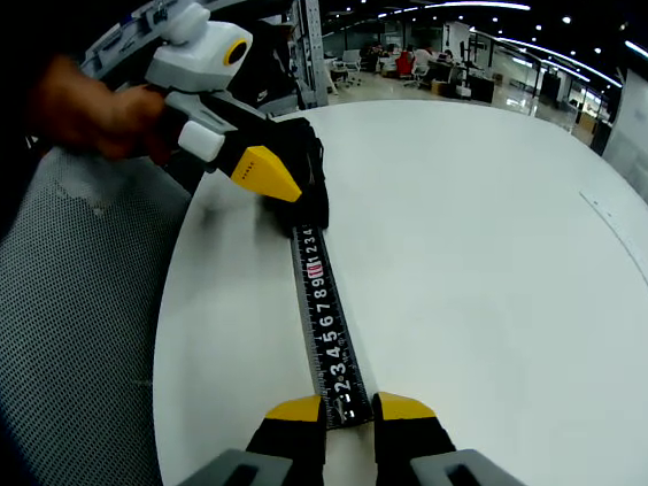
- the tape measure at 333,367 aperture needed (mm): 25
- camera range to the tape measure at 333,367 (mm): 122
